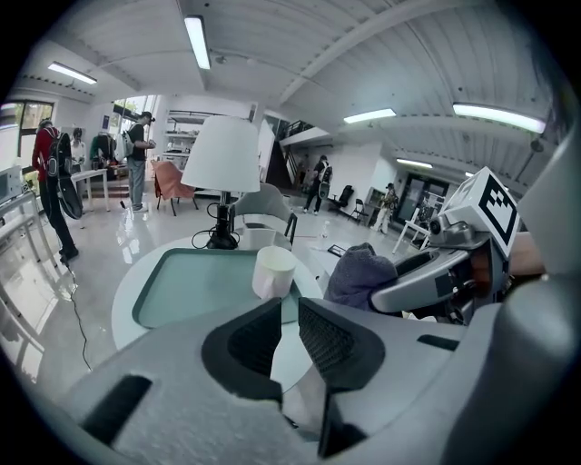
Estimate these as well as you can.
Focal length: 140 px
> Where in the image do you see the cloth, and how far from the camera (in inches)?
(359,275), 4 inches
